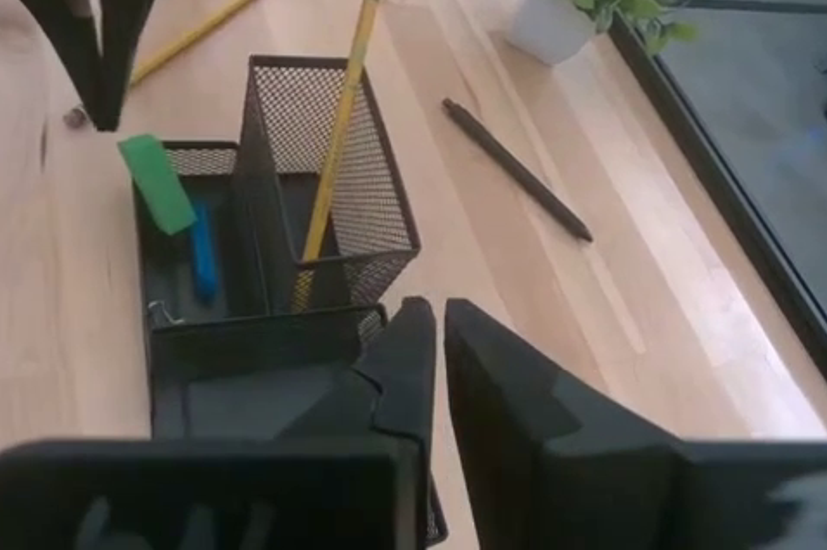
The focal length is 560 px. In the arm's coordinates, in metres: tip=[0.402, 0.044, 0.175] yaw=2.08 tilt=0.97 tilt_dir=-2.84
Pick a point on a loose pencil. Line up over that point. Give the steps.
Loose pencil: pixel (198, 33)
Where the gripper would land: (294, 484)
Offset right in the picture ≈ -0.091 m
Offset up in the picture ≈ 0.265 m
Picture right, in the arm's axes = (cos(yaw), sin(yaw)) = (cos(2.08), sin(2.08)) = (-0.487, 0.873)
Picture up, in the arm's axes = (-sin(yaw), cos(yaw)) = (-0.873, -0.487)
Move = offset right · picture right + offset up · picture up = -0.091 · (-0.487, 0.873) + 0.265 · (-0.873, -0.487) = (-0.187, -0.208) m
New position = tip + move = (0.402, 0.044) + (-0.187, -0.208) = (0.215, -0.164) m
Length of the move = √((-0.187)² + (-0.208)²) = 0.280 m
Lined up before moving (within 0.02 m)? 0.280 ≥ 0.02, so no
